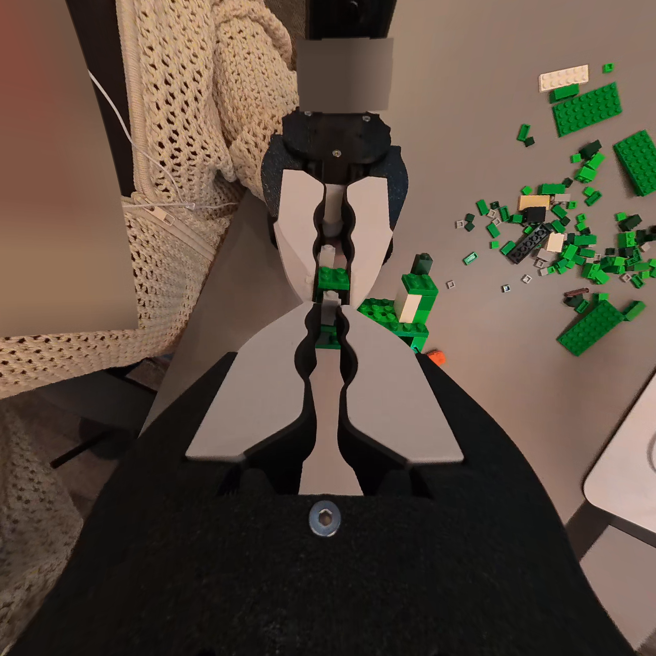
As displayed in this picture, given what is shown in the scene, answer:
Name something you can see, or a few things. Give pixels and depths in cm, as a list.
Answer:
- green assembly (333, 278): 14.4 cm
- grey table (461, 160): 31.0 cm

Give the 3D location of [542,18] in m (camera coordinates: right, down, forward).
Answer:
(0.224, -0.323, 0.288)

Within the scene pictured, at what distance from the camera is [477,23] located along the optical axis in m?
0.290

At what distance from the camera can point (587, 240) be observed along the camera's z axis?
310 millimetres

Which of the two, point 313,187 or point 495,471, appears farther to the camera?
point 313,187

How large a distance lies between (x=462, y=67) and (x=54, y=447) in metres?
1.768

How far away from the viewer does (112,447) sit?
3.806ft

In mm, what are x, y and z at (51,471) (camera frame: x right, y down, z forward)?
(-274, 142, 273)

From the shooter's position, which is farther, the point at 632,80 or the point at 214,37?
the point at 632,80

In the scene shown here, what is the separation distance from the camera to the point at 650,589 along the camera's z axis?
37.6 centimetres

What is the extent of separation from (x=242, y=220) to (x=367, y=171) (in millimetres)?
193

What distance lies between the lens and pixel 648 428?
0.341m

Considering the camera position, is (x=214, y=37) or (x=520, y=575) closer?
(x=520, y=575)

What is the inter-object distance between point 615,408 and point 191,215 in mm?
539

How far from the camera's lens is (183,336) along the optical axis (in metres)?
0.348

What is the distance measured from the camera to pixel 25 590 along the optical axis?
21.6 centimetres

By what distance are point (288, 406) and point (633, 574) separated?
607 millimetres

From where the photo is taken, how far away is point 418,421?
7.2 cm
